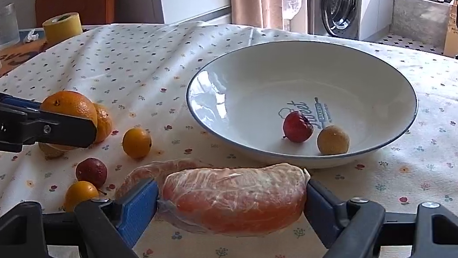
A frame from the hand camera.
[request] Turn this picture upside down. Is the brown fruit at (333, 140) then on the left or right of the peeled segment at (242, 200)?
(A) right (B) left
[reply] B
[request] If the peeled segment had been mistakenly moved to exactly where the brown fruit at (333, 140) is, which way would it need to go back in the image, left or right?
(A) left (B) right
[reply] A
[request] If this photo were turned upside down, which would then appear lower in it: the red fruit at (296, 126) or the peeled segment?
(A) the red fruit (B) the peeled segment
[reply] A
[request] Cropping in from just one edge, from which edge, bottom or top, would the red fruit at (296, 126) survive longer than the peeled segment?
(A) top (B) bottom
[reply] B
